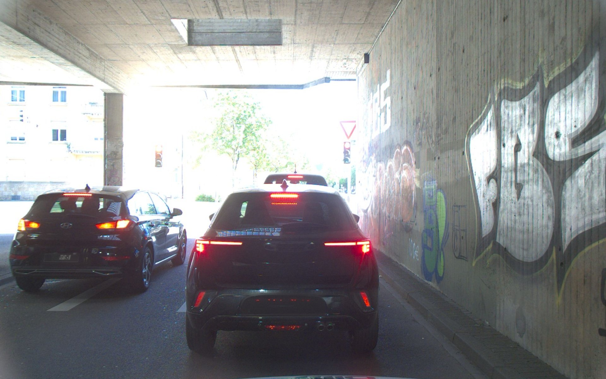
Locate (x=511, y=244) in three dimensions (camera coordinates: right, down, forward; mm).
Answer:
(2016, 552, 5054)

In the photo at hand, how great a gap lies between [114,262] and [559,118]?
17.6 ft

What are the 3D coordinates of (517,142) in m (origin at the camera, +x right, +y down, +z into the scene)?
(2.04, -0.41, 4.96)

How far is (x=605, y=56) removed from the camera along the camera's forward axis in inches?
141

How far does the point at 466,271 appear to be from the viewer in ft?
20.9

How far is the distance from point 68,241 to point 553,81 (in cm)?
576

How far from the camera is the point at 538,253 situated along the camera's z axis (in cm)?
451

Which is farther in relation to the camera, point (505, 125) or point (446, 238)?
point (446, 238)

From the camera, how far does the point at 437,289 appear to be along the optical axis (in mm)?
7285

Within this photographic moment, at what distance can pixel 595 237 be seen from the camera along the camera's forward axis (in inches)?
146

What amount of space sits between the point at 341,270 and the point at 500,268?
6.54ft

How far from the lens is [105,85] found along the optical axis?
46.0ft

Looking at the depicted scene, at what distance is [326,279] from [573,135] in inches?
88.6

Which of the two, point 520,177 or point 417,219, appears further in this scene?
point 417,219

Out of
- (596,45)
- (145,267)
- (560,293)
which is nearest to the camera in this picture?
(596,45)

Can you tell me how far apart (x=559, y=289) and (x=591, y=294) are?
453 mm

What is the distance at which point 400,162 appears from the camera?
394 inches

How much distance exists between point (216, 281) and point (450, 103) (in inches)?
166

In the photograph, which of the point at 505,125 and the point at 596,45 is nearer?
the point at 596,45

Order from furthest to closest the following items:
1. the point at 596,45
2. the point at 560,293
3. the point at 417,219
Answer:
1. the point at 417,219
2. the point at 560,293
3. the point at 596,45

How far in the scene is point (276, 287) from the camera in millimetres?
4166

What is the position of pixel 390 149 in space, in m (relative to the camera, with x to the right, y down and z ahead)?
(1.77, -0.76, 10.90)

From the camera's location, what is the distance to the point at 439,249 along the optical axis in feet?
24.4
